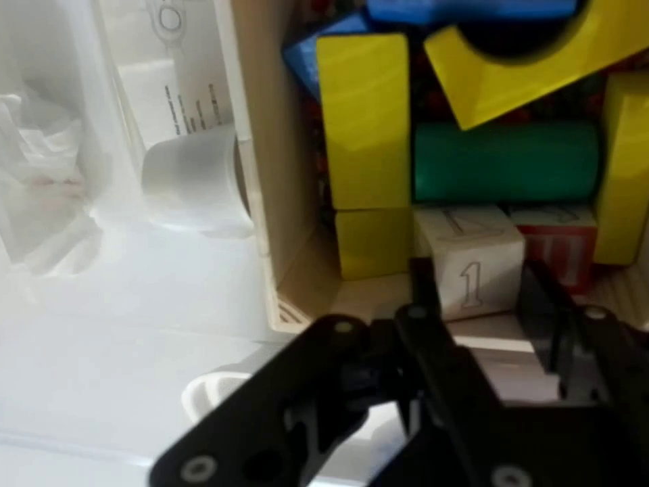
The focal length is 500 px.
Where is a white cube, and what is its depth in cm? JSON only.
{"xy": [479, 270], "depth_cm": 16.3}
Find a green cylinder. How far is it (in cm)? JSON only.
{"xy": [506, 162], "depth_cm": 16.7}
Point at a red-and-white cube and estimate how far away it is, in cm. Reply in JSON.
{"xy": [564, 251], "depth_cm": 16.9}
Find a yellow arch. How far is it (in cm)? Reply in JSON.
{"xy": [550, 70], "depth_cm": 15.0}
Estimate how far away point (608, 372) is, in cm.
9.6
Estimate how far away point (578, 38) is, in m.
0.14
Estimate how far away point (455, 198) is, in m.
0.18
